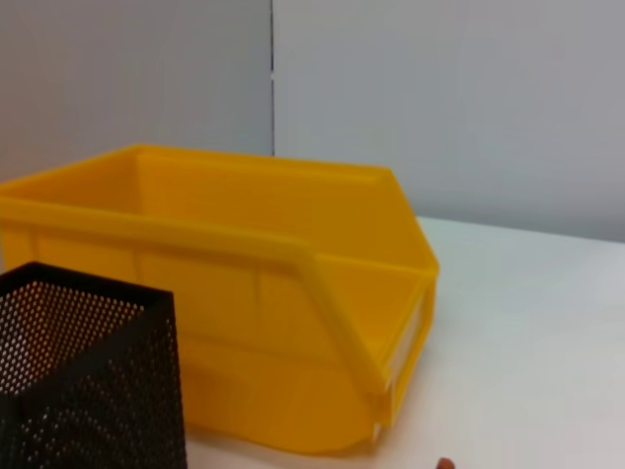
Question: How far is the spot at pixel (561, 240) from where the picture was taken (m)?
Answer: approx. 0.586 meters

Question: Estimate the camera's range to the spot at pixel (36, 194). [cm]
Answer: approx. 33.1 centimeters

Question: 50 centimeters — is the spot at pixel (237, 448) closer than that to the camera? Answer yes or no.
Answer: yes

